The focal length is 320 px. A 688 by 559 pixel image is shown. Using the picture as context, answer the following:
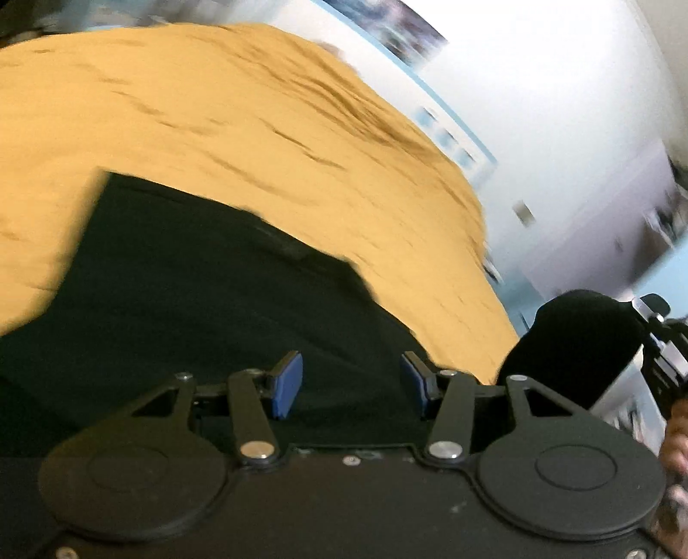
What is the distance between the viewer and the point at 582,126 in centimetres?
144.4

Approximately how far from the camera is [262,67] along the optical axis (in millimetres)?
895

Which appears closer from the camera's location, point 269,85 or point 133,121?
point 133,121

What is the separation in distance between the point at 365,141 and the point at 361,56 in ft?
1.914

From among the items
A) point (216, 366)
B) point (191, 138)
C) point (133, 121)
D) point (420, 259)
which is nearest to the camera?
point (216, 366)

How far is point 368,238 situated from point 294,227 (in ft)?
0.663

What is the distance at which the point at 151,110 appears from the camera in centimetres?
35.2

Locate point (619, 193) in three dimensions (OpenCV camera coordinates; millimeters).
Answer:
(1520, -487, 1293)

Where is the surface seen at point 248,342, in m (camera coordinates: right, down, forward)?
(-0.080, 0.049, 0.232)

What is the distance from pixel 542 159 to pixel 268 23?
1.742 metres

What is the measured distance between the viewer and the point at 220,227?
0.973ft

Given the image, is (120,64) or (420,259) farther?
(420,259)

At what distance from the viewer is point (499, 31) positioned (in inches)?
47.03

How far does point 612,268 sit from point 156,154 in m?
2.286

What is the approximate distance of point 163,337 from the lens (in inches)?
7.29

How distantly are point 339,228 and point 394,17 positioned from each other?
143.5 centimetres

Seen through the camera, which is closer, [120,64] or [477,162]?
[120,64]

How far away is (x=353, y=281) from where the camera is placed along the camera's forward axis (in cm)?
40.4

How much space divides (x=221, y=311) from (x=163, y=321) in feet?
0.167

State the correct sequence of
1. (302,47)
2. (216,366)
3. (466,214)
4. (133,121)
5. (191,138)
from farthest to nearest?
1. (466,214)
2. (302,47)
3. (191,138)
4. (133,121)
5. (216,366)

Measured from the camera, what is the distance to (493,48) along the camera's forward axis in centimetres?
126.5

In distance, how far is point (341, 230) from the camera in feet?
1.784

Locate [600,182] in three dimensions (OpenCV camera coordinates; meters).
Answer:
(1.714, -0.673, 1.644)
